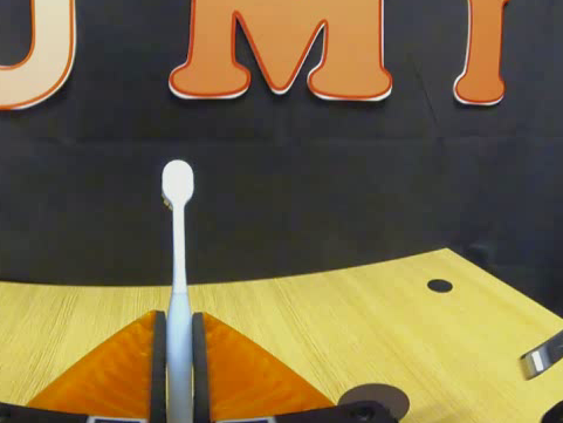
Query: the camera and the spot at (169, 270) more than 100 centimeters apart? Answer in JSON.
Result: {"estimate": false}
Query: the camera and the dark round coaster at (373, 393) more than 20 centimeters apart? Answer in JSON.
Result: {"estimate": true}
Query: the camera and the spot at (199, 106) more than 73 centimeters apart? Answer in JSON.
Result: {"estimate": false}
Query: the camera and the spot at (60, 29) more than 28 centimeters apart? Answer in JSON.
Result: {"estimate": true}
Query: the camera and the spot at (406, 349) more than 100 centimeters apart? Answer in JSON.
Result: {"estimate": false}
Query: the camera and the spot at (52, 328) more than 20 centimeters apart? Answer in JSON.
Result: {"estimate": true}
